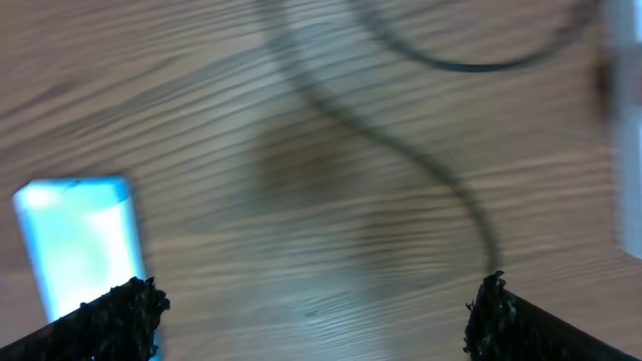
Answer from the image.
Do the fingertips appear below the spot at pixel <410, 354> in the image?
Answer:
no
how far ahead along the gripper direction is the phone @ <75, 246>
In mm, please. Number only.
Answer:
120
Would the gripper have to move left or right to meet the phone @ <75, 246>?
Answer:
left
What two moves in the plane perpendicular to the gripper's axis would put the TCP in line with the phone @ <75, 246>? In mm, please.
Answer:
left 178, down 71
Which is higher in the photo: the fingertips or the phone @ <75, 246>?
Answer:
the phone @ <75, 246>
